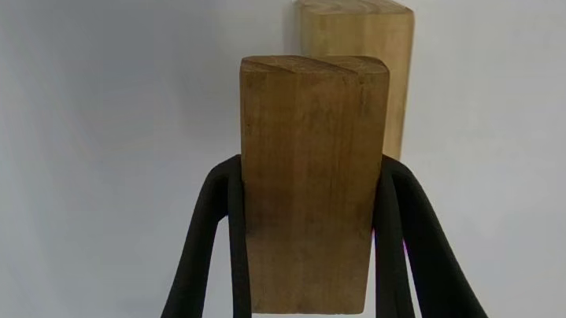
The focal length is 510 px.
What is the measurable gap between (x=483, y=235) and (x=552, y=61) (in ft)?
0.282

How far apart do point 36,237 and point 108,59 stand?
0.089m

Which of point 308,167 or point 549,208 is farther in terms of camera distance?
point 549,208

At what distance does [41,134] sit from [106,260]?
6.5 cm

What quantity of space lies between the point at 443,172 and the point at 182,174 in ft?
0.394

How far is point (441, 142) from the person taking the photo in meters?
0.234

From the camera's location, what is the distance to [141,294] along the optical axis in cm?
24.0

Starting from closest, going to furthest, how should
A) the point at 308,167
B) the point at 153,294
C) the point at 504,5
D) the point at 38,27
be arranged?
the point at 308,167 → the point at 38,27 → the point at 504,5 → the point at 153,294

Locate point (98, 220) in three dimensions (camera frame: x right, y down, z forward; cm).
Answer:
(-8.3, 2.8, 22.4)

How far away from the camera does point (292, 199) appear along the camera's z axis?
0.123m

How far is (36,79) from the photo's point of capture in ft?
0.654

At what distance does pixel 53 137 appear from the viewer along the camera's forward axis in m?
0.209

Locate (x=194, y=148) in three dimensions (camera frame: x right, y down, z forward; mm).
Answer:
(-39, -4, 219)

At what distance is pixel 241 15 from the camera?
203mm

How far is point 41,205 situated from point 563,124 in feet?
0.782

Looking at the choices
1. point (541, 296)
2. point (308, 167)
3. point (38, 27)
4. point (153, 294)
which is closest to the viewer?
point (308, 167)

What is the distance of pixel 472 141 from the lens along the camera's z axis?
0.237 metres

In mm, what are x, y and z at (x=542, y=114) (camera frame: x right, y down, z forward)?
(117, -20, 237)

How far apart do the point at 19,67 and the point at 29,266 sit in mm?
92

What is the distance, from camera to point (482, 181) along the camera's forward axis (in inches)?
9.64

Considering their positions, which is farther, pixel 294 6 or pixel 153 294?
pixel 153 294

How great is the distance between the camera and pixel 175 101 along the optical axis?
0.692 ft

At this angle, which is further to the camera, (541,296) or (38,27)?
(541,296)
